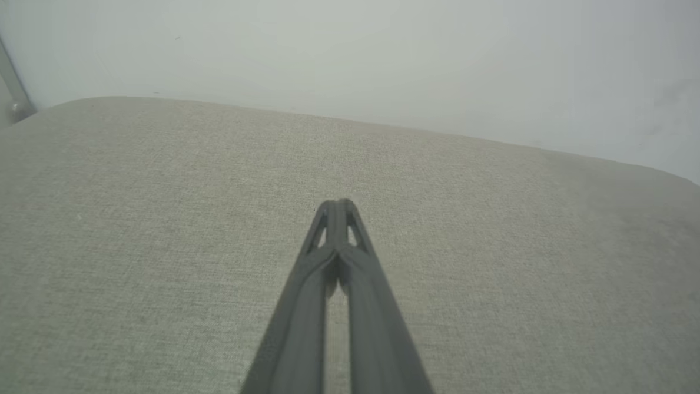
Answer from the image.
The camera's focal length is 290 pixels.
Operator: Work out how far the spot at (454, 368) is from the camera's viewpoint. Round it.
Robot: It's roughly 17 centimetres from the lens.
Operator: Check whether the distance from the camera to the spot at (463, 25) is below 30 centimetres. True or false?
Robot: False
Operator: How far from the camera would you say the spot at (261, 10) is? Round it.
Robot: The camera is 49 centimetres from the spot at (261, 10).
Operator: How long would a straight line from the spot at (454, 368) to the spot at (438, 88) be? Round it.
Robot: I get 53 centimetres.
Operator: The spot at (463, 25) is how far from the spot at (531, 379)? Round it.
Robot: ~55 centimetres
